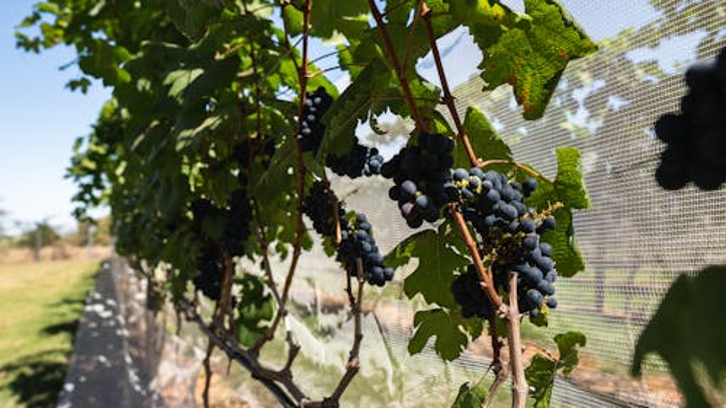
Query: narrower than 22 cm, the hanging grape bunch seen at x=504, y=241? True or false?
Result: true
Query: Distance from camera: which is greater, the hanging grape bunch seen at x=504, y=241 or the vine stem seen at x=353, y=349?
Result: the vine stem
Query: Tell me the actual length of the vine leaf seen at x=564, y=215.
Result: 14.7 cm
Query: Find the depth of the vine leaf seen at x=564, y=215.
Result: 111.0 cm
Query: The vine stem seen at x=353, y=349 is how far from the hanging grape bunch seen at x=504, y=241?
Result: 39.7 cm
